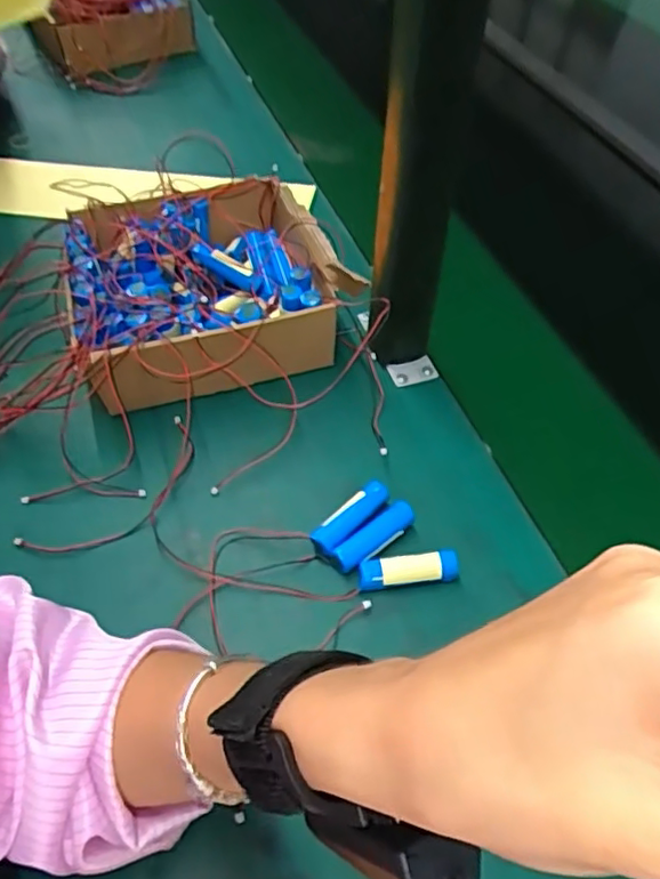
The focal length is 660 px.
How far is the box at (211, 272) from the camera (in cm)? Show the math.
Edge pixels: (78, 342), (364, 278)
Real size ≈ 25.6 cm
Apparent size = √((364 - 78)² + (342 - 278)²) = 293 px
Distance from the camera = focal length × real size / apparent size = 660 × 25.6 / 293 = 57.7 cm
